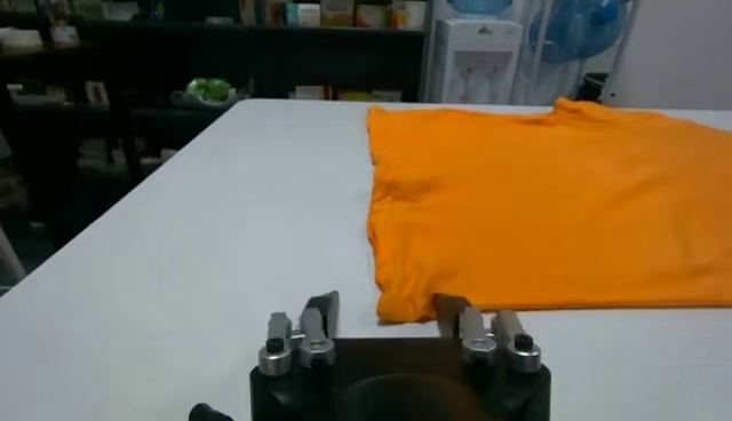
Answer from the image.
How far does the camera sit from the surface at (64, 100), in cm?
About 182.5 centimetres.
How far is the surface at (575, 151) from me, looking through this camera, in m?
About 0.461 metres from the camera.
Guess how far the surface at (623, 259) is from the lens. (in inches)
I'd say 10.7 inches.
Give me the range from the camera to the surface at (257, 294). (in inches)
It's about 9.3 inches away.
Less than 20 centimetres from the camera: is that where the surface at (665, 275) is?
no
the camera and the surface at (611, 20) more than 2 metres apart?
no
